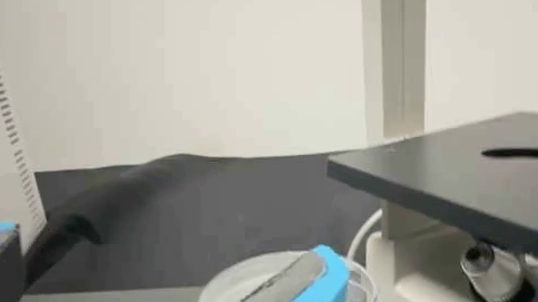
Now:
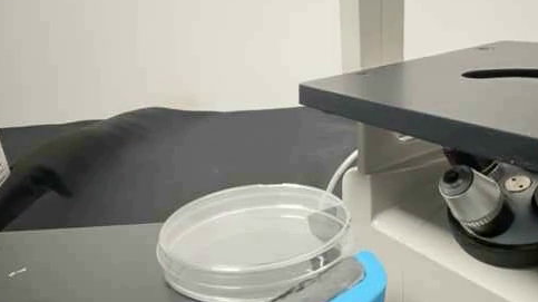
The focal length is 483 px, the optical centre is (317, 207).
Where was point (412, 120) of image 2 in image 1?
[434, 205]
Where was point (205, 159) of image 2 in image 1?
[231, 207]
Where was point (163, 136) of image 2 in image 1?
[191, 183]
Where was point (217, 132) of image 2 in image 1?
[243, 179]
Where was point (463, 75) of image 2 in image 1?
[483, 153]
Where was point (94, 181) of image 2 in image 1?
[125, 228]
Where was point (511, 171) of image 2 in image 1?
hidden
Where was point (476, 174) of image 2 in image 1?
[496, 252]
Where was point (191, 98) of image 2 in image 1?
[218, 145]
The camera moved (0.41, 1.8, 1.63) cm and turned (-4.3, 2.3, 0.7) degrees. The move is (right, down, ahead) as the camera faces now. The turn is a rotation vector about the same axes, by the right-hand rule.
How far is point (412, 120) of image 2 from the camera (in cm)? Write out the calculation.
Same point in image 1: (434, 205)
Lens distortion: small
Corrected for the turn = (434, 205) rotated by (4.3, -2.3, -0.7) degrees = (414, 168)
Disparity in y = 168 - 120 = 48 px
Pixels from centre = 168 - 207 = -39 px
Depth = (focal length · move down - pixels from centre · move ahead) / disparity = (483 · 1.8 - (-39) · 1.63) / 48 = (869.4 - (-63.57)) / 48 = 932.97 / 48 = 19.4 cm
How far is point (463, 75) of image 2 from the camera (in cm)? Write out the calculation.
Same point in image 1: (483, 153)
Lens distortion: small
Corrected for the turn = (483, 153) rotated by (4.3, -2.3, -0.7) degrees = (462, 115)
Disparity in y = 115 - 75 = 40 px
Pixels from centre = 115 - 207 = -92 px
Depth = (focal length · move down - pixels from centre · move ahead) / disparity = (483 · 1.8 - (-92) · 1.63) / 40 = (869.4 - (-149.96)) / 40 = 1019.36 / 40 = 25.5 cm
